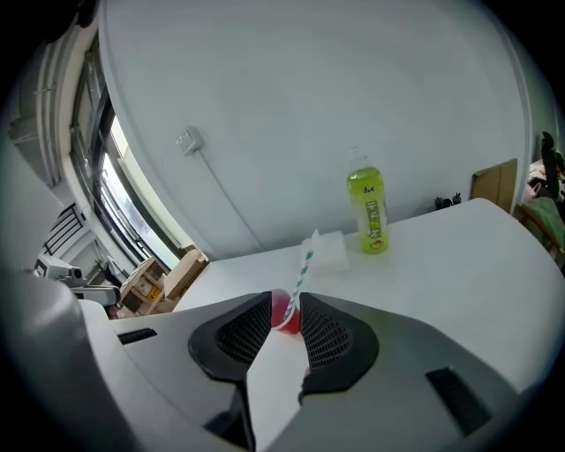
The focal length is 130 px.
Query: So is the cup further from the camera than 300 millimetres, would you say? Answer yes or no.
Result: No
Query: Camera-to-spot at pixel [200, 250] range? No need to be exact.
Result: 660 millimetres
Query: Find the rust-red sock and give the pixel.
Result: Not in view
